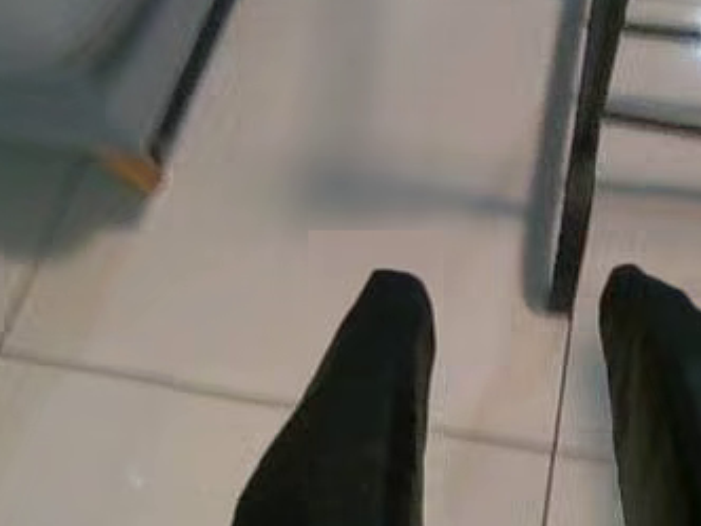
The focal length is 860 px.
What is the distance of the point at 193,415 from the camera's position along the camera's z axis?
2.599 feet

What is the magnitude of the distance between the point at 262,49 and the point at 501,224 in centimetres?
33.2

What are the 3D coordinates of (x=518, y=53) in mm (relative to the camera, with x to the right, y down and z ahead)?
(177, -221, 883)

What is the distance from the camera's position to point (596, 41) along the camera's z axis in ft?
2.30

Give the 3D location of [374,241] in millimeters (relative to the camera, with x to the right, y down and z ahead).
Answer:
(24, -21, 825)

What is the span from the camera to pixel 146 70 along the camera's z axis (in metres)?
0.70

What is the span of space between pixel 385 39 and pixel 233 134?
0.19m

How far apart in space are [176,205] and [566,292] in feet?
1.29

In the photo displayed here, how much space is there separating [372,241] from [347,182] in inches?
2.74

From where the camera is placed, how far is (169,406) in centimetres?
79.9

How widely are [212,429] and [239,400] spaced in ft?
0.11

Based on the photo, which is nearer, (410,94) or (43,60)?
(43,60)

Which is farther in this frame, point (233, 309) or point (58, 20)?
point (233, 309)

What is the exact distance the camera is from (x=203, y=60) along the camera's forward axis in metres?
0.94

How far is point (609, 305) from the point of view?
0.10 meters

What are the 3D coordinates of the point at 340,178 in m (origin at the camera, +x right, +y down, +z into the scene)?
(-0.008, -0.084, 0.856)

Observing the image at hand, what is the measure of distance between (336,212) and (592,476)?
338mm

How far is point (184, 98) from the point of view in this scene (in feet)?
3.04

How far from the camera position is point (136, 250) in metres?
0.86

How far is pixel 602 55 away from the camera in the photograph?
70.0 cm

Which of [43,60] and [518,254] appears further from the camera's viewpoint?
[518,254]
